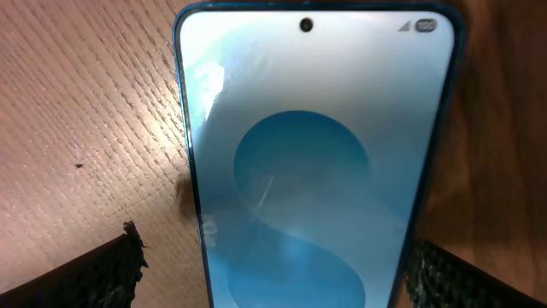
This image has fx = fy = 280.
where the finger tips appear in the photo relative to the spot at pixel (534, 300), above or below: above
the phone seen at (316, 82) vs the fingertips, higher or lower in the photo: higher
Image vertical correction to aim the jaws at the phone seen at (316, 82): up
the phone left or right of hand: right
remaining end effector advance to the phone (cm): 1.1
